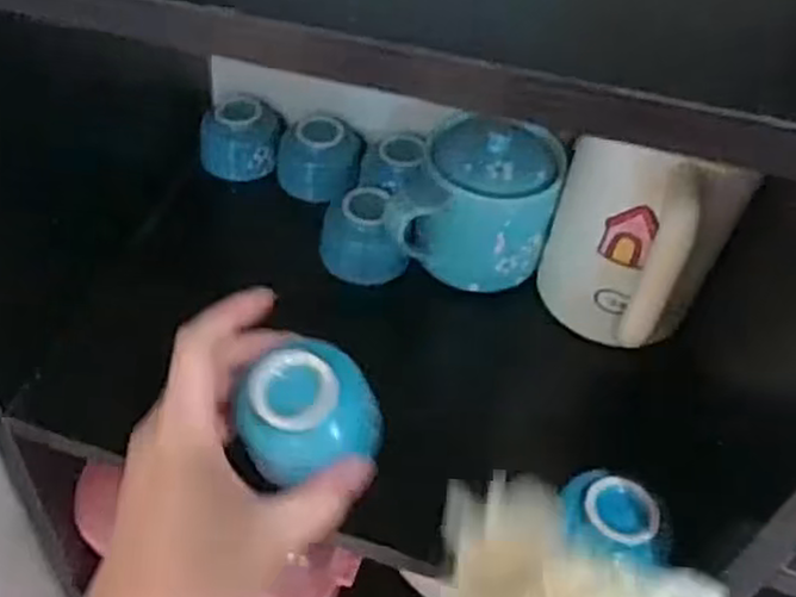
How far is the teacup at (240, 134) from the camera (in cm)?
65.0
